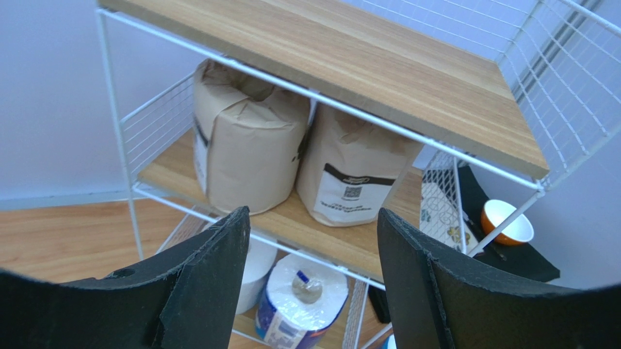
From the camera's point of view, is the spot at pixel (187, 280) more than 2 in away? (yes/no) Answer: Yes.
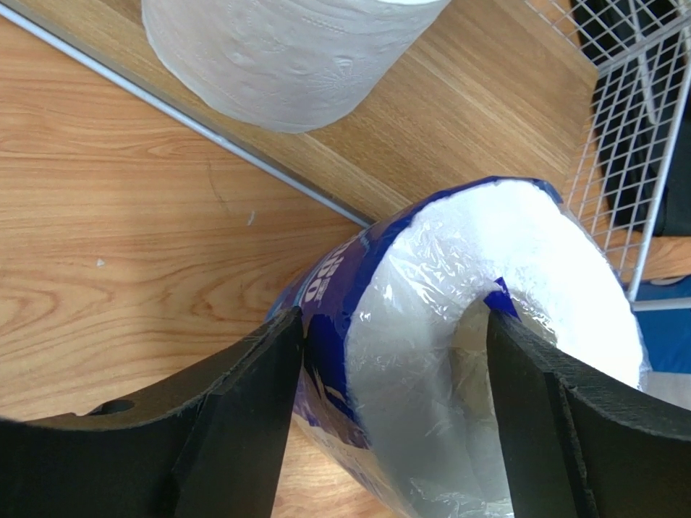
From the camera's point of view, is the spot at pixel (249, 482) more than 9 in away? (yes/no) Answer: No.
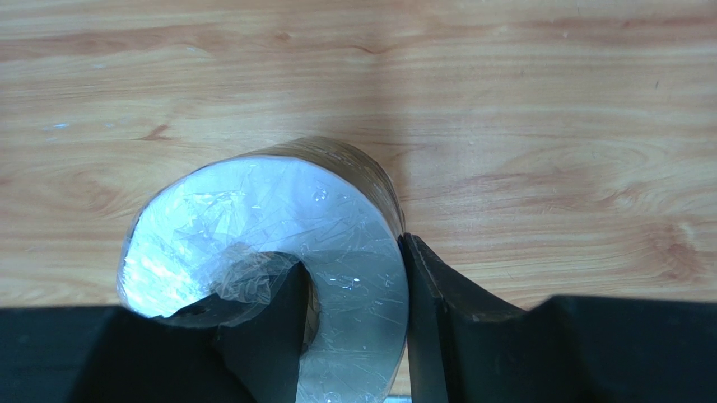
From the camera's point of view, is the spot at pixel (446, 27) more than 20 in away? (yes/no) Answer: No.
